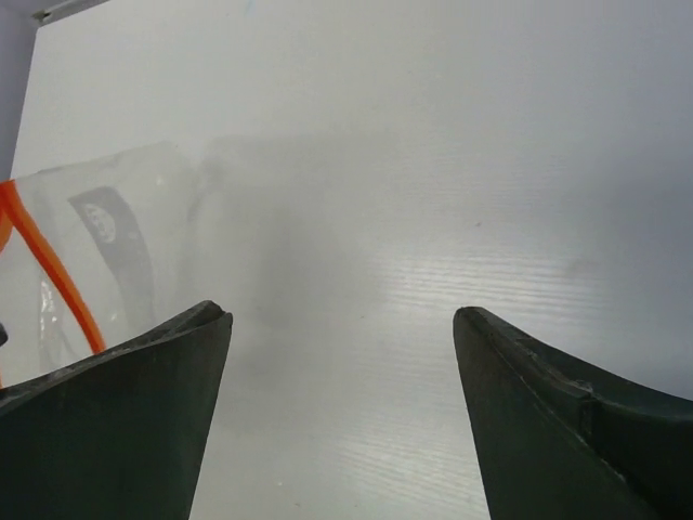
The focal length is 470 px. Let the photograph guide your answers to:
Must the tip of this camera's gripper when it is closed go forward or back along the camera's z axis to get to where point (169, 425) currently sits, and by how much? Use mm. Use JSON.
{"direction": "back", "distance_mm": 49}

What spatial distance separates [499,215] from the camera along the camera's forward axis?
0.34 m

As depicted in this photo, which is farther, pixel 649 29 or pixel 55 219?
pixel 55 219

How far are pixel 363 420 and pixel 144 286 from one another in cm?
29.4

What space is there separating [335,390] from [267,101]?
0.946 ft

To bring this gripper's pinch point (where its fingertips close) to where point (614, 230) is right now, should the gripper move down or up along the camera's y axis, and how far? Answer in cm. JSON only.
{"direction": "up", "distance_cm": 3.7}

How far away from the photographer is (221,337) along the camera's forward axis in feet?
0.47

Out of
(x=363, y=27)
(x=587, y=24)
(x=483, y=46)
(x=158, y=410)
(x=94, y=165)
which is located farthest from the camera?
(x=94, y=165)

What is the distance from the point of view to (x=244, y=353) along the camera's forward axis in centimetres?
43.4

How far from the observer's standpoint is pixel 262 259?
44.1cm

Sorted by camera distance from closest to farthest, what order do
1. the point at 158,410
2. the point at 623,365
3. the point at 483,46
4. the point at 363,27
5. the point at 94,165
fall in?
the point at 158,410, the point at 623,365, the point at 483,46, the point at 363,27, the point at 94,165

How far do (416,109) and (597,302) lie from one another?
0.20 metres

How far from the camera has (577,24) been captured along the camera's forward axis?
13.13 inches

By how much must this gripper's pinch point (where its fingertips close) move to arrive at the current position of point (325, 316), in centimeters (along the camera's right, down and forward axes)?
(-1.6, 3.1, 24.9)

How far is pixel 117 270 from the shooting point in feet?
1.78

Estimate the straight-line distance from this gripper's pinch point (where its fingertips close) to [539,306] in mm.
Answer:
217

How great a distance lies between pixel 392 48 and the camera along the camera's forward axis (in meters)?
0.41

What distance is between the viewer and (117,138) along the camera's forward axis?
581 mm

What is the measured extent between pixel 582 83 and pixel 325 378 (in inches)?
11.65

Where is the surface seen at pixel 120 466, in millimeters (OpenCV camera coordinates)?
(-39, 36, 80)

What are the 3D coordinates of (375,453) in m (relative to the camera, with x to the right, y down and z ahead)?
(0.022, 0.149, 0.359)

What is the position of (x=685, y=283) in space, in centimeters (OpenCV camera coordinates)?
(20.6, 1.4, 28.0)

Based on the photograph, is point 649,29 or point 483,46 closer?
point 649,29

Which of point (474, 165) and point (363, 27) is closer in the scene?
point (474, 165)

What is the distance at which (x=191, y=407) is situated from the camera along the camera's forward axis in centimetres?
11.6

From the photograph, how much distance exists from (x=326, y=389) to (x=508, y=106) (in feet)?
0.87

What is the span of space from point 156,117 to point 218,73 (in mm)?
100
